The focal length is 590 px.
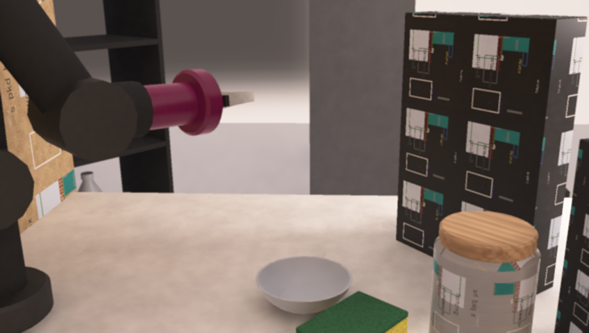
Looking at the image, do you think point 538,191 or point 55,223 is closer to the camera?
point 538,191

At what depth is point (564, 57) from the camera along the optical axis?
60.8 centimetres

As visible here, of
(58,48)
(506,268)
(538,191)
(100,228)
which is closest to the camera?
(506,268)

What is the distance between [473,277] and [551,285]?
27.5 centimetres

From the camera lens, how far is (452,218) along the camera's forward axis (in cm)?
53.4

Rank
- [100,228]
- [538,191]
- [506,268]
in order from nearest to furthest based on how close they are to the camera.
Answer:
1. [506,268]
2. [538,191]
3. [100,228]

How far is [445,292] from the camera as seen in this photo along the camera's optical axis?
0.508m

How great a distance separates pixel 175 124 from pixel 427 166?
0.324 meters

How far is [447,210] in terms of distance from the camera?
750mm

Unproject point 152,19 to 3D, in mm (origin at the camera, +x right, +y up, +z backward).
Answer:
(-339, 350, -1415)

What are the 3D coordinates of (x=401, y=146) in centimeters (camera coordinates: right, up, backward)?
(14.3, 2.7, -79.9)

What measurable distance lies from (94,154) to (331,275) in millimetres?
302

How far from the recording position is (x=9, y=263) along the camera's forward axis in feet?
2.052

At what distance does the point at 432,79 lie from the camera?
732 mm

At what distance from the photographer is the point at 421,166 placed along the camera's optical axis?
77.4 cm

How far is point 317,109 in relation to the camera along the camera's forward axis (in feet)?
9.105

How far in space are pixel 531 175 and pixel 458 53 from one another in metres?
0.165

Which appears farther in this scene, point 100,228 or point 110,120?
point 100,228

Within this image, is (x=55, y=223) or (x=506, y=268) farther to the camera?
(x=55, y=223)

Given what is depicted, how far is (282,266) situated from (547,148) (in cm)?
32.7

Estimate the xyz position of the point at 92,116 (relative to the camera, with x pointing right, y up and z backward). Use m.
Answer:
(-0.207, 0.051, -0.609)

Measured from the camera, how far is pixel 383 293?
2.294 ft

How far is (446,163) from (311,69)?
2035 millimetres
